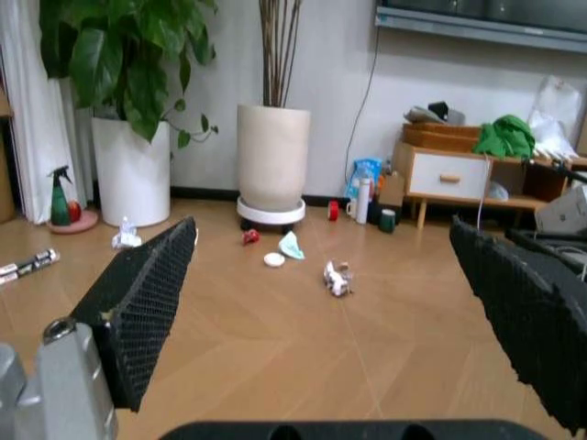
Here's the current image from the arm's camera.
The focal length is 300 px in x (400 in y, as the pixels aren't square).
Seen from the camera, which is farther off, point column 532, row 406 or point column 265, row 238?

point column 265, row 238

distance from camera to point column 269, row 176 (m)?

1.49 m

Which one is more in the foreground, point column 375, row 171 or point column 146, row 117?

point column 146, row 117

